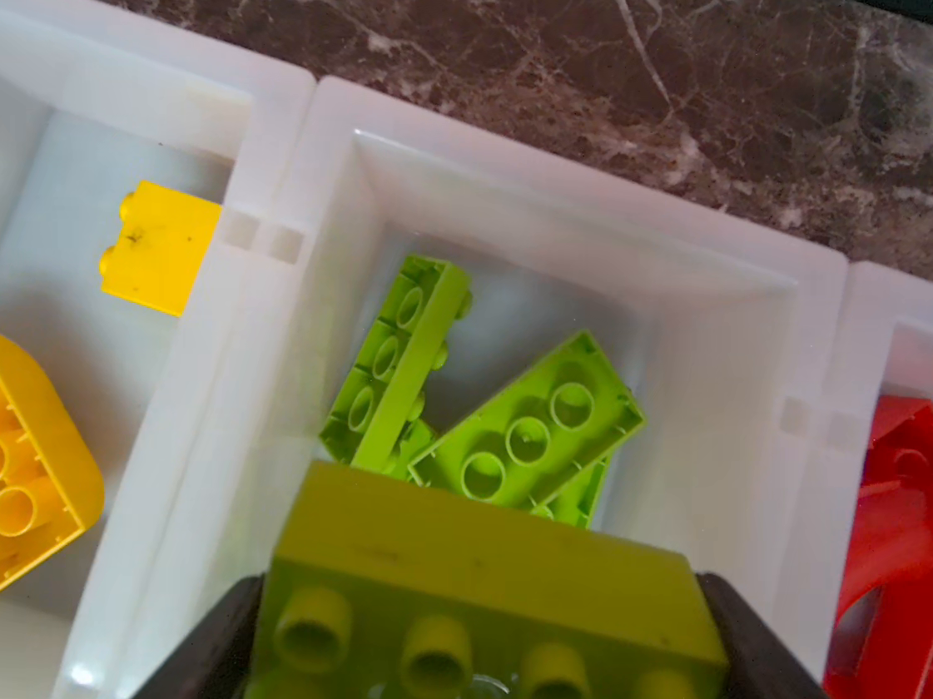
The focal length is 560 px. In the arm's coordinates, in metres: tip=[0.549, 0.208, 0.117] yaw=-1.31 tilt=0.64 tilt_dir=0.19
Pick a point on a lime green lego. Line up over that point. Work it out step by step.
Lime green lego: at (484, 573)
Where the gripper would land: (474, 601)
Offset right in the image ≈ 0.000 m
Offset up in the image ≈ 0.011 m
Image right, in the arm's axes = (cos(yaw), sin(yaw)) = (cos(-1.31), sin(-1.31)) = (0.258, -0.966)
Image up, in the arm's axes = (-sin(yaw), cos(yaw)) = (0.966, 0.258)
Move = offset right * image right + offset up * image up = 0.000 * (0.258, -0.966) + 0.011 * (0.966, 0.258) = (0.011, 0.003) m
Goal = tip + move = (0.549, 0.208) + (0.011, 0.003) = (0.560, 0.211) m
Distance to move = sqrt(0.011^2 + 0.003^2) = 0.011 m
Already lined up (within 0.02 m)? 0.011 < 0.02, so yes
